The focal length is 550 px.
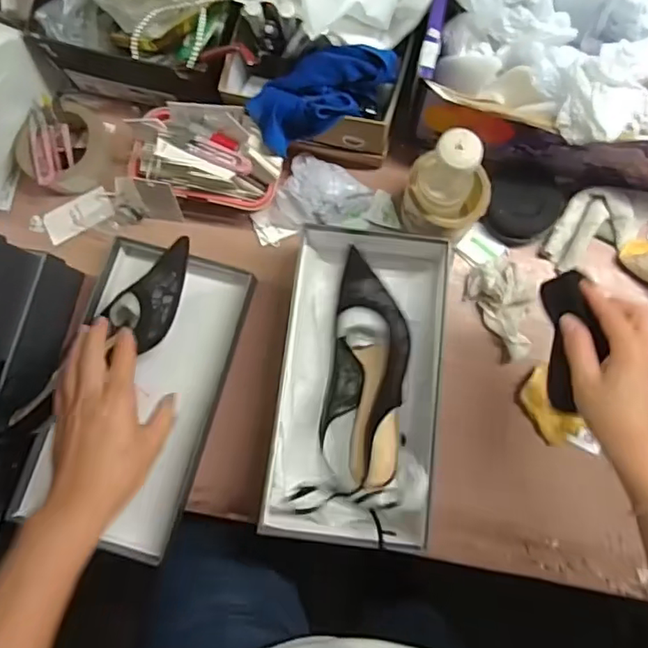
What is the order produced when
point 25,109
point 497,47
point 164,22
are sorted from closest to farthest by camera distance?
point 497,47 → point 164,22 → point 25,109

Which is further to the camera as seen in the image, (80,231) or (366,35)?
(80,231)

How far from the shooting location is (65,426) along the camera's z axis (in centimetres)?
45.0

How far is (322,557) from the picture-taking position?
0.93 m

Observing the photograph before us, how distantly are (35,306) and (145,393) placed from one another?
0.457 feet

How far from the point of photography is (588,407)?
43.7 cm

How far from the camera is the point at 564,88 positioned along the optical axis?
1.666ft

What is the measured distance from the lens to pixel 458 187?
1.755ft

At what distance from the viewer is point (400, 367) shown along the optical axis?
22.30 inches

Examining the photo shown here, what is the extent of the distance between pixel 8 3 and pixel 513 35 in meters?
0.61

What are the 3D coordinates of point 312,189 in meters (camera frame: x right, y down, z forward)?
(-0.012, -0.159, 0.626)

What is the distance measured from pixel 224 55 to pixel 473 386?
1.494ft

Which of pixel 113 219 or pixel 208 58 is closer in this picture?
pixel 208 58

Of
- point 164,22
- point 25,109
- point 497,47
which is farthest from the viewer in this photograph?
point 25,109

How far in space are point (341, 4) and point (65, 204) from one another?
412mm

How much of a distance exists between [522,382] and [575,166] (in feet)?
0.83

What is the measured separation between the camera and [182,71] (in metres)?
0.56

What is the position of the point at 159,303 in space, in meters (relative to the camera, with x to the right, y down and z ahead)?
(-0.167, -0.025, 0.579)

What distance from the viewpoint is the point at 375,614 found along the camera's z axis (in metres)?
0.91

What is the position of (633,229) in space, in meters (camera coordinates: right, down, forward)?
(0.367, -0.113, 0.622)

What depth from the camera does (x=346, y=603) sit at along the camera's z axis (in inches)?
36.33

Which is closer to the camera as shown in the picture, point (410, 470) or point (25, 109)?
point (410, 470)

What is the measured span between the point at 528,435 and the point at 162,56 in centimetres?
60.4
